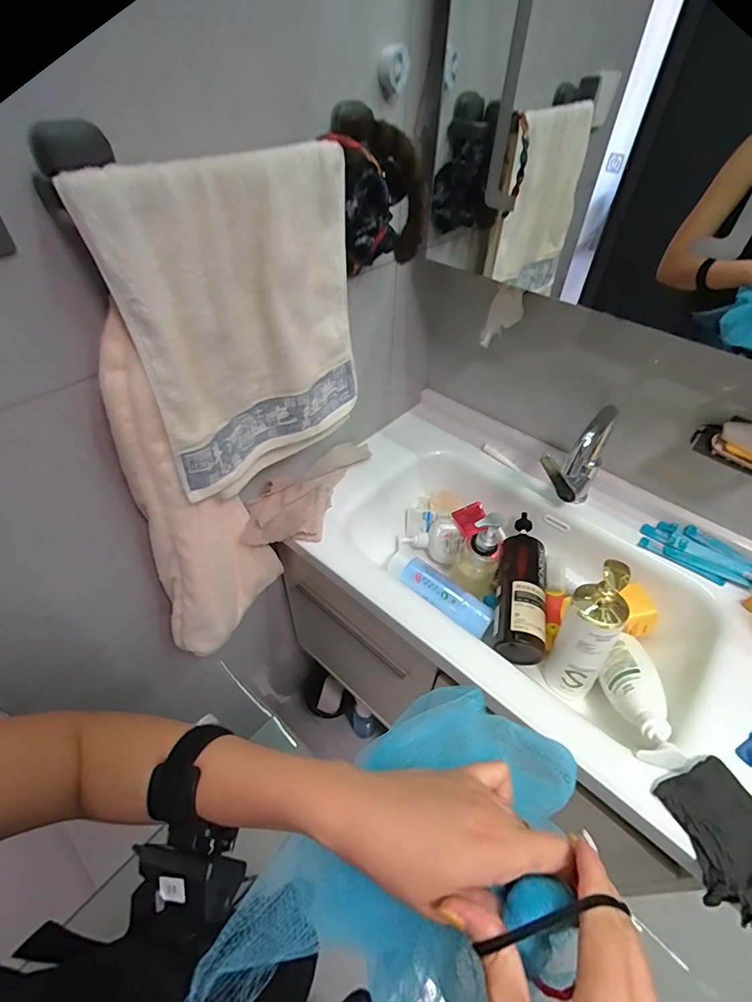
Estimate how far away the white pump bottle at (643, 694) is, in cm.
62.6
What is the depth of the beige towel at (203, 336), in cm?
54.8
